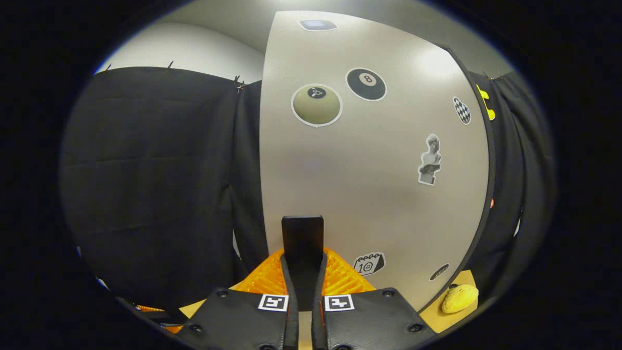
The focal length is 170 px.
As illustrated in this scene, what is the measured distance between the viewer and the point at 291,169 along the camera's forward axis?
12.7 cm

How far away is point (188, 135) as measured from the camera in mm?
316

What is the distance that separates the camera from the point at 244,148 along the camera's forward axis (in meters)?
0.362

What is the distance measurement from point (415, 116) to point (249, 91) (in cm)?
38.3

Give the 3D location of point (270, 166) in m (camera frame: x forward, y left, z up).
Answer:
(0.126, 0.032, 0.007)

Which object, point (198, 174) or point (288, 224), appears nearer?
point (288, 224)

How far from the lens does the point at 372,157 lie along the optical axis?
13.2 centimetres

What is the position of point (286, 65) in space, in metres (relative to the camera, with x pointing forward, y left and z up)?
(0.121, 0.021, 0.116)

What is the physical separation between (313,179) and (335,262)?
7.4cm

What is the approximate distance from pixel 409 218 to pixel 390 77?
162mm

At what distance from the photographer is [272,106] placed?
0.123 metres

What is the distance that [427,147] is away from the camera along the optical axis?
5.27 inches

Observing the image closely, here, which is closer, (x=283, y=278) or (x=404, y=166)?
(x=283, y=278)

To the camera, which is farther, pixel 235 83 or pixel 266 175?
pixel 235 83

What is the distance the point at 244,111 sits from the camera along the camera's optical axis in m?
0.357

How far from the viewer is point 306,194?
13.0 centimetres

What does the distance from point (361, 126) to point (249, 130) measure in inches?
12.28

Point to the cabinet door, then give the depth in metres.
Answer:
[376, 172], 0.134 metres
